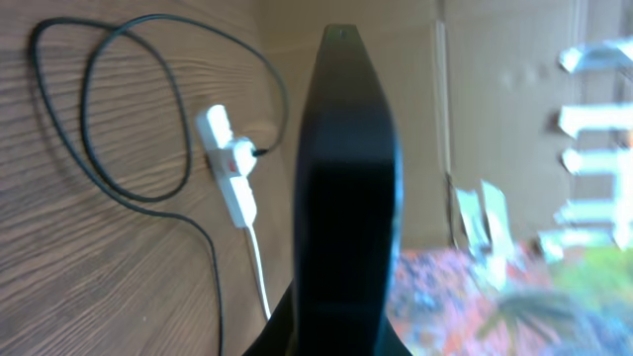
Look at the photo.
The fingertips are 22.1 cm off the work surface.
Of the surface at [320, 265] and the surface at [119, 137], the surface at [320, 265] is higher.
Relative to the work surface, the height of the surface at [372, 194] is 24.2 cm.
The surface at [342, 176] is 23.8 cm above the work surface.
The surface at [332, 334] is 23.3 cm above the work surface.
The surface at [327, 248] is 23.5 cm above the work surface.
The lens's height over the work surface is 24.3 cm.
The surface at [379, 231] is 24.2 cm above the work surface.
